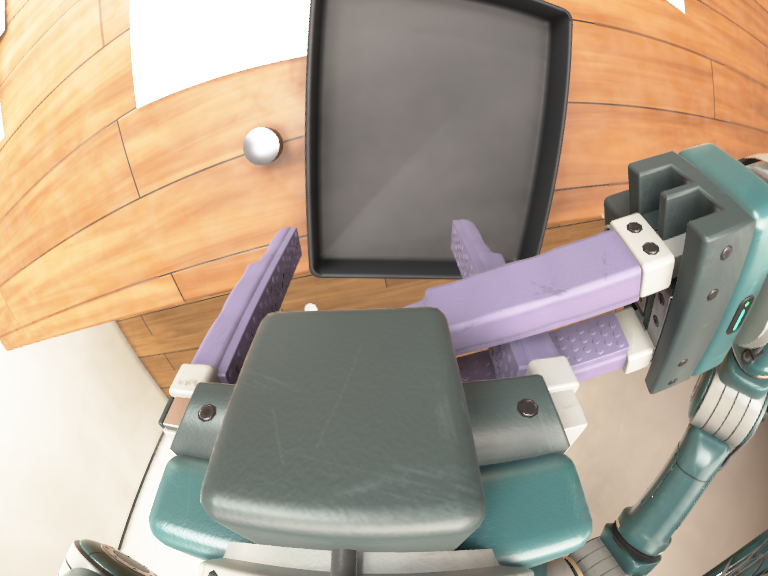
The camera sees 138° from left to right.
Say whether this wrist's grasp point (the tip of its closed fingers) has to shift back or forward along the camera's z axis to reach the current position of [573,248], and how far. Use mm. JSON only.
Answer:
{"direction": "back", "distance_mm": 88}

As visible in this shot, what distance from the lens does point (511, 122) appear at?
0.298m

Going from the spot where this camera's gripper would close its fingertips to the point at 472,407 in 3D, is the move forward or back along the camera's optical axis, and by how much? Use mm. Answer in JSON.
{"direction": "back", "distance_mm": 108}

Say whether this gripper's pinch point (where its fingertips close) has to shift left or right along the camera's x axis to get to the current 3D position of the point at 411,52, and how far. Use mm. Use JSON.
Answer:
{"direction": "right", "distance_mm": 32}

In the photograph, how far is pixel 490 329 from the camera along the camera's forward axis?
0.265 feet

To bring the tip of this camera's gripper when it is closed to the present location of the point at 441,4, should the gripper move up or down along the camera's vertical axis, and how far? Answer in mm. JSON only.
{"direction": "up", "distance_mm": 261}

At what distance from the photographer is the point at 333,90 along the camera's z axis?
0.899 ft

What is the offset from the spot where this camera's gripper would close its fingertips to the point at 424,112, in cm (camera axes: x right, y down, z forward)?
(4.6, -15.3, 12.5)

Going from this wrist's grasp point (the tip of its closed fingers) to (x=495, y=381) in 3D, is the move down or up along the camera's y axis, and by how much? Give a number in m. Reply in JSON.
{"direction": "down", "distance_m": 0.047}

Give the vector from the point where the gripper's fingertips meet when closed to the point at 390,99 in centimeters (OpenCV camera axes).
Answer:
(1.1, -16.2, 11.6)

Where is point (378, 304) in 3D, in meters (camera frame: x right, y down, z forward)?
(-0.022, 0.067, 1.294)

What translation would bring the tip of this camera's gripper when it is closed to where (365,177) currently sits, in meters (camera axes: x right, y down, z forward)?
(-0.015, -0.089, 0.156)

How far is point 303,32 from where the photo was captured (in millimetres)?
244

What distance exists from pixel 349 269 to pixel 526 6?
1.154 feet

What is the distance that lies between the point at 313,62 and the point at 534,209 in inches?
11.15

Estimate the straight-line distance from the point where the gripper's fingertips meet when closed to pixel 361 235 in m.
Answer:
0.192

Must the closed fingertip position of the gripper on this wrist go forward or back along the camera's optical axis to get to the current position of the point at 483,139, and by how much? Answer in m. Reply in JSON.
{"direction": "forward", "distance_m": 0.141}

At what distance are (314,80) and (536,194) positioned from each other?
0.268 meters

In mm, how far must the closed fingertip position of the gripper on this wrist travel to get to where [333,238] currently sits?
197

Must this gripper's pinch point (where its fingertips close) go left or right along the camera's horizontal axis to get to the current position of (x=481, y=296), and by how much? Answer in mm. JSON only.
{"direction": "right", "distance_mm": 31}
